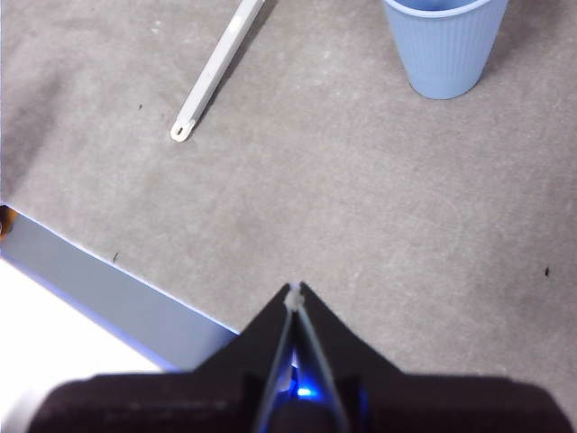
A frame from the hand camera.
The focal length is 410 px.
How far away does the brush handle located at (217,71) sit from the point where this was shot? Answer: ~389 mm
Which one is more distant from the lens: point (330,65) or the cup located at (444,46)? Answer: Point (330,65)
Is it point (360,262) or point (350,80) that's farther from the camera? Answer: Point (350,80)
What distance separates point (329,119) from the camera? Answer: ~349 mm
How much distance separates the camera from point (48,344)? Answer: ~383 mm
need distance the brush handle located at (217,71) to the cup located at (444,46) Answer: ~220 mm
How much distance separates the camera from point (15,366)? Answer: ~387 mm
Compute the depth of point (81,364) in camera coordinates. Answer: ~366 mm
